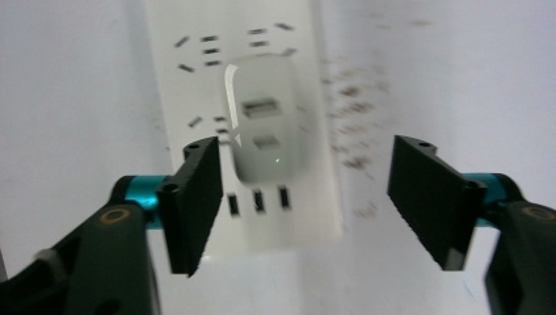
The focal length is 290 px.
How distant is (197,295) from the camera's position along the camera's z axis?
19.0cm

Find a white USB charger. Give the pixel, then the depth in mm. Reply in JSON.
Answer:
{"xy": [261, 127], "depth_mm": 152}

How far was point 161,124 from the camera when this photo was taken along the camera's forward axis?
179 millimetres

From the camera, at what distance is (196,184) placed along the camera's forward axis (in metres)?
0.081

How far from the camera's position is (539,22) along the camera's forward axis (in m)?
0.177

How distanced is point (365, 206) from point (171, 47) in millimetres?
149

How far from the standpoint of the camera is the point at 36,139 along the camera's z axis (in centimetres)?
17.9

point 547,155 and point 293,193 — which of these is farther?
point 547,155

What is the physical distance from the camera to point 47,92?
177 millimetres

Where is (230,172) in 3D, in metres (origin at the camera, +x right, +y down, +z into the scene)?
(-0.026, 0.008, 0.154)

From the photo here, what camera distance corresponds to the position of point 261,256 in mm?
188

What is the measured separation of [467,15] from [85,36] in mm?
236

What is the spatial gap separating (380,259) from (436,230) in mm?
118

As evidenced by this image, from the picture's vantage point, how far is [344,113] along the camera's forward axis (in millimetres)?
180

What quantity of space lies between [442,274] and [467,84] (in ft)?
0.414

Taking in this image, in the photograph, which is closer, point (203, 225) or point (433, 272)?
point (203, 225)

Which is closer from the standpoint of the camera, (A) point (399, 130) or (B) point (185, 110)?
(B) point (185, 110)

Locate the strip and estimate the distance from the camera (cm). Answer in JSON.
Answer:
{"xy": [186, 68], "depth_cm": 14.9}

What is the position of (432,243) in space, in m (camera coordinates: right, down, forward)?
(0.046, 0.026, 0.085)
